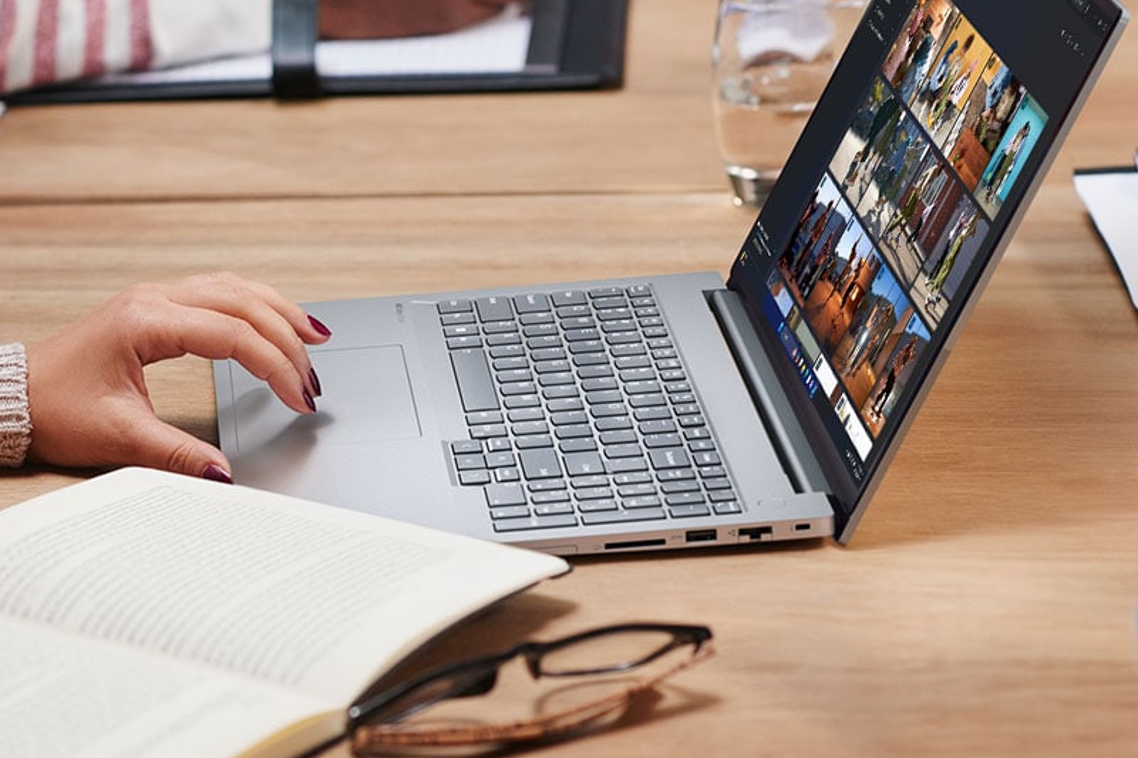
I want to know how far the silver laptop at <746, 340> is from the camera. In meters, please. The silver laptop at <746, 340> sits 1.077m from the camera.
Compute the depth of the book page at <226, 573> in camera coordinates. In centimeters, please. From the lens, the book page at <226, 573> is about 92.2cm away.
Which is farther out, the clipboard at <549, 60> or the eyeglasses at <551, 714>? In terms of distance to the camera, between the clipboard at <549, 60> and the eyeglasses at <551, 714> the larger belongs to the clipboard.
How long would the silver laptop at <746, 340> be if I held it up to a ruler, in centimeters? Measured end to end, the silver laptop at <746, 340> is approximately 34.9cm.
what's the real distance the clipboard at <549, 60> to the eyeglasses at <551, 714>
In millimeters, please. The actual distance between the clipboard at <549, 60> and the eyeglasses at <551, 714> is close to 588mm.
